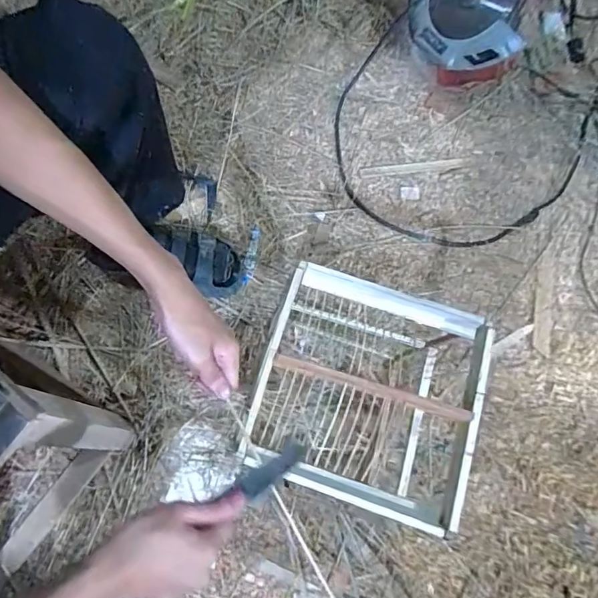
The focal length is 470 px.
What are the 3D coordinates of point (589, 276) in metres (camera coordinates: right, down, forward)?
(0.529, -0.047, 0.971)

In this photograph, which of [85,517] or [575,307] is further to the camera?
[575,307]

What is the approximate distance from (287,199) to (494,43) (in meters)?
0.431

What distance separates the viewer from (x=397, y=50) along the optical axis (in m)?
0.993

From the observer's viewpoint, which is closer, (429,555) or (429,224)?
(429,555)

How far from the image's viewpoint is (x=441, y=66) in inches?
36.81

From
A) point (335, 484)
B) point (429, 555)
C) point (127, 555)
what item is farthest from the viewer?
point (429, 555)

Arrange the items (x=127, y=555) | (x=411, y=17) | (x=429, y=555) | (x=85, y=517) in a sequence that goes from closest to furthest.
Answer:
(x=127, y=555) → (x=85, y=517) → (x=429, y=555) → (x=411, y=17)

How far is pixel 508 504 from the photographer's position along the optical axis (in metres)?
0.840

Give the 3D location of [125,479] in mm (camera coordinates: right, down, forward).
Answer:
(-284, 291, 739)

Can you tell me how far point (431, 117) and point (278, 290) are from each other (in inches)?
18.62

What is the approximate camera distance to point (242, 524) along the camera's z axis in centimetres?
77.7

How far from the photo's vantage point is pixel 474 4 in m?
0.873

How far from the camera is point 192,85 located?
904 mm

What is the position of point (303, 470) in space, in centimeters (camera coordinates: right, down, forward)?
(0.0, 16.9, 48.3)

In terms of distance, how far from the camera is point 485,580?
79.9 cm

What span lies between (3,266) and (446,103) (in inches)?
35.41

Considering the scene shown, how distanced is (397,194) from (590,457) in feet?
1.805

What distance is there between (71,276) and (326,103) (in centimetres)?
60.1

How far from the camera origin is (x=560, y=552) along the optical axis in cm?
83.0

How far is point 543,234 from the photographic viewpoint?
0.973 m

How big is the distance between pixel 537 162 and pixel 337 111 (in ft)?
1.314
